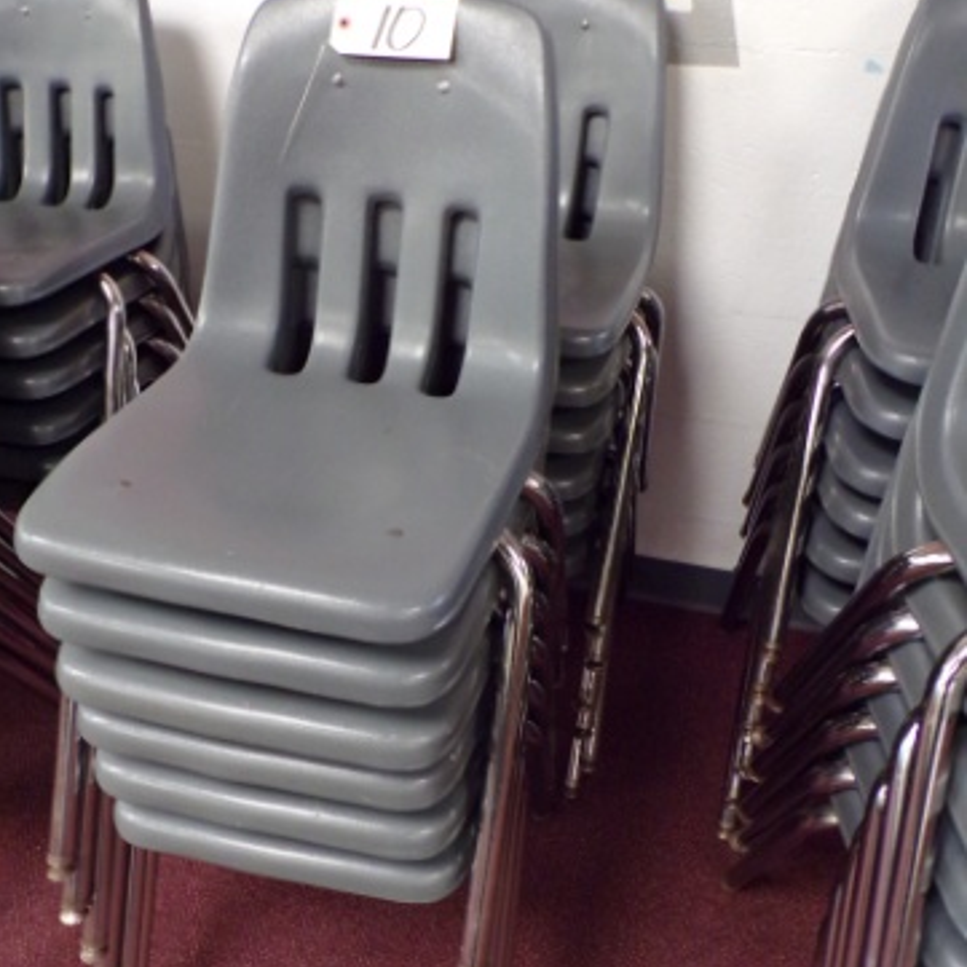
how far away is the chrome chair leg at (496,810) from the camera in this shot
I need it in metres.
1.71 m
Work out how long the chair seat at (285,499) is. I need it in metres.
0.43 m
